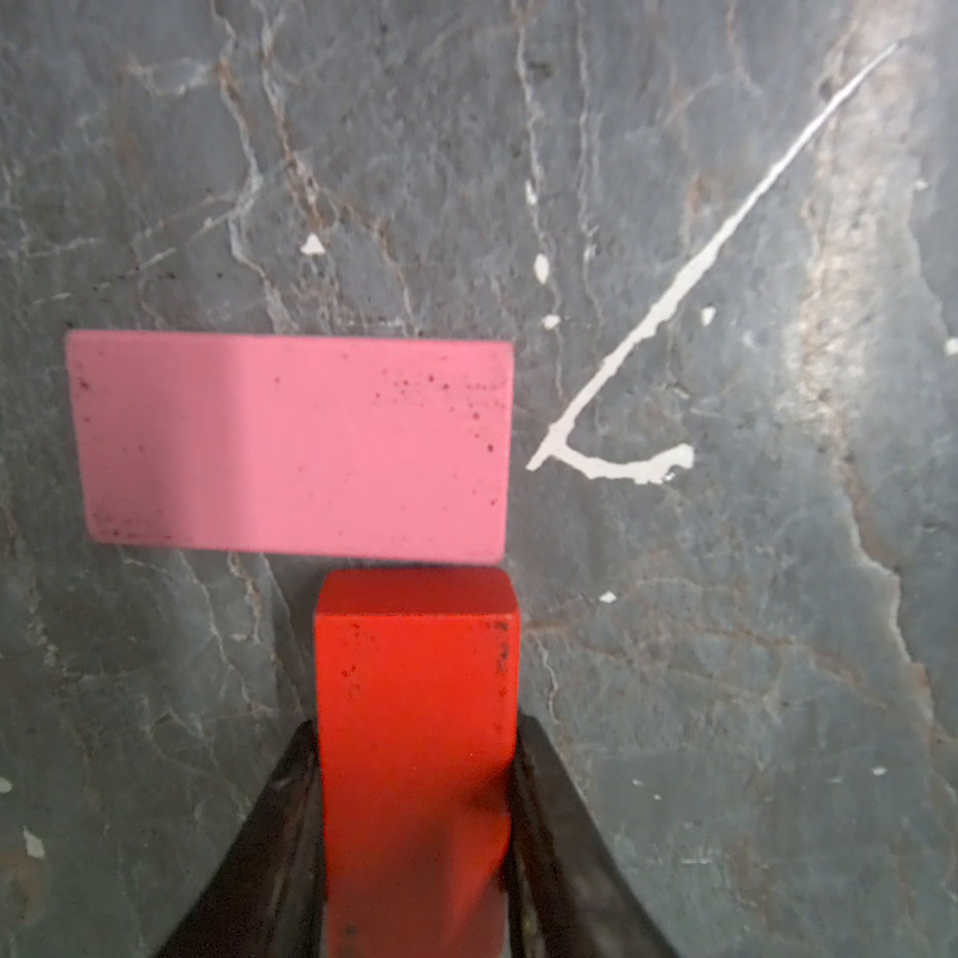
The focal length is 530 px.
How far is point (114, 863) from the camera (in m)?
0.11
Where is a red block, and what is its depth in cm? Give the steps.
Pixel: (413, 630)
Opposite edges: (320, 763), (509, 763)
Size in pixels = 509 - 320 = 189 px
Physical size ≈ 2.8 cm
Depth = focal length × physical size / size in pixels = 530 × 2.8 / 189 = 7.9 cm
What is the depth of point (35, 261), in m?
0.08
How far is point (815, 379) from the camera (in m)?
0.08
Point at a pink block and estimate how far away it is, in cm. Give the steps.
Pixel: (254, 444)
Opposite edges: (78, 440), (509, 453)
Size in pixels = √((509 - 78)² + (453 - 440)²) = 431 px
Physical size ≈ 5.9 cm
Depth = focal length × physical size / size in pixels = 530 × 5.9 / 431 = 7.3 cm
